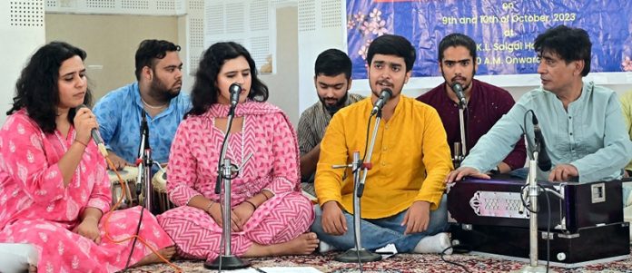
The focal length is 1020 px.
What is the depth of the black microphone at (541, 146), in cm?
474.2
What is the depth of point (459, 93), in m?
5.473
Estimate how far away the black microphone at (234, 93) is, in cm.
468.4
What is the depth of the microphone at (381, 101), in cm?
477.1
